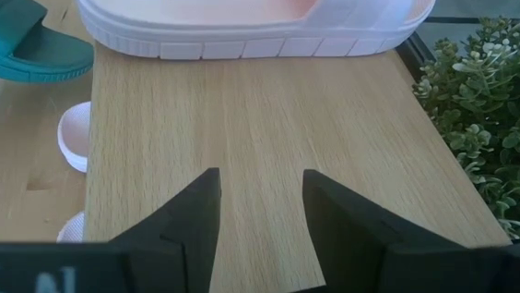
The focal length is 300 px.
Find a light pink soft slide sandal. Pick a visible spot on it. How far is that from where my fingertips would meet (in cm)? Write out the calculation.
Where the fingertips would meet: at (260, 192), depth ~ 10.9 cm
Light pink soft slide sandal: at (169, 17), depth ~ 16.3 cm
Ahead = object depth - fingertip depth = 16.3 - 10.9 = 5.4 cm
Right of the fingertips ~ -4.4 cm
Down from the fingertips ~ -8.6 cm
Straight-line distance = sqrt(ahead**2 + right**2 + down**2) = sqrt(5.4**2 + (-4.4)**2 + (-8.6)**2) = 11.1 cm
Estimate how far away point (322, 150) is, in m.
0.161
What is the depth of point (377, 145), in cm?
16.9
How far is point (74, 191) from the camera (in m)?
0.273
